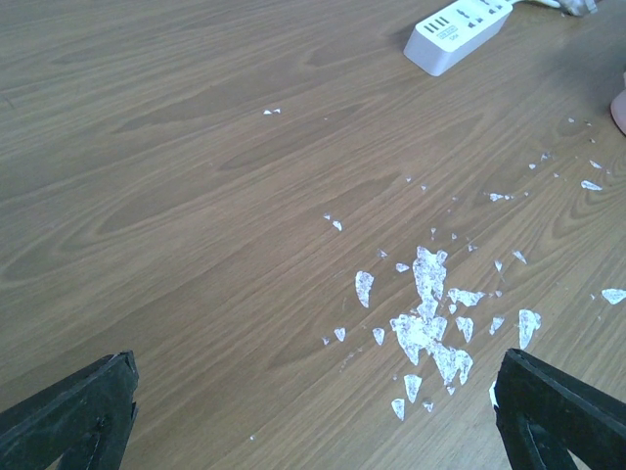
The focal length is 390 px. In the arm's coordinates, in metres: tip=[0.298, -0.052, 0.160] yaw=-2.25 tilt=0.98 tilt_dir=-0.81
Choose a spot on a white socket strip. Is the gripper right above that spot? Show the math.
White socket strip: pixel (442, 39)
Going straight down, the gripper lands at: (265, 423)
Offset right in the image ≈ 0.160 m
Offset up in the image ≈ 0.354 m
Image right, in the arm's axes = (cos(yaw), sin(yaw)) = (cos(-2.25), sin(-2.25)) = (-0.628, -0.778)
Image up, in the arm's axes = (-sin(yaw), cos(yaw)) = (0.778, -0.628)
Move = offset right · image right + offset up · image up = 0.160 · (-0.628, -0.778) + 0.354 · (0.778, -0.628) = (0.175, -0.347) m
New position = tip + move = (0.298, -0.052) + (0.175, -0.347) = (0.473, -0.399) m
Length of the move = √(0.175² + (-0.347)²) = 0.389 m
Lined up (within 0.02 m)? 0.389 ≥ 0.02, so no
